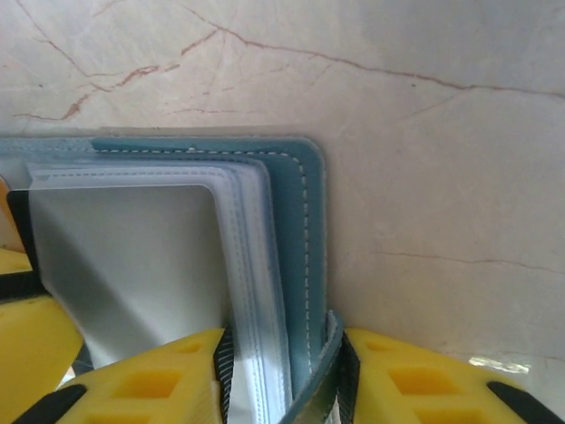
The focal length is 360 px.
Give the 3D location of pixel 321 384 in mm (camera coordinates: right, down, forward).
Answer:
(8, 35, 72)

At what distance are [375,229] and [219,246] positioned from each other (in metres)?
0.035

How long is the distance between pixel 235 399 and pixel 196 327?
1.05 inches

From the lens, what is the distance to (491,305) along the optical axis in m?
0.073

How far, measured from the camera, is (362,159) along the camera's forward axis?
6.9 centimetres

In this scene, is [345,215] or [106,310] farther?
[106,310]

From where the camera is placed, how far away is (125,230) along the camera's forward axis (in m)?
0.091

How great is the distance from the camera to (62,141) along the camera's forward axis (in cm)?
9.4

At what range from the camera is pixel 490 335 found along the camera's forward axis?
3.01 inches

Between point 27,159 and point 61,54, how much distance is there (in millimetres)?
36

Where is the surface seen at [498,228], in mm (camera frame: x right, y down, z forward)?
(40, 3, 66)

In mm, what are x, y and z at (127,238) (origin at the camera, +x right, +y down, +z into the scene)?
(-40, 7, 92)

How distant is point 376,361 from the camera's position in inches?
2.77

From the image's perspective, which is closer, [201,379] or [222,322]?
[201,379]

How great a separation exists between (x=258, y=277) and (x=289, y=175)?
0.026 m

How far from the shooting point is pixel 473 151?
0.202 ft

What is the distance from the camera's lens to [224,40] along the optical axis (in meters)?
0.067

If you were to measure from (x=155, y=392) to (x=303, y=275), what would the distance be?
0.129 ft

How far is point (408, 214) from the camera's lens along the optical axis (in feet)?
0.232

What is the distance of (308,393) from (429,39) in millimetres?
66

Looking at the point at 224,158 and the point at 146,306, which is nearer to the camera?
the point at 224,158
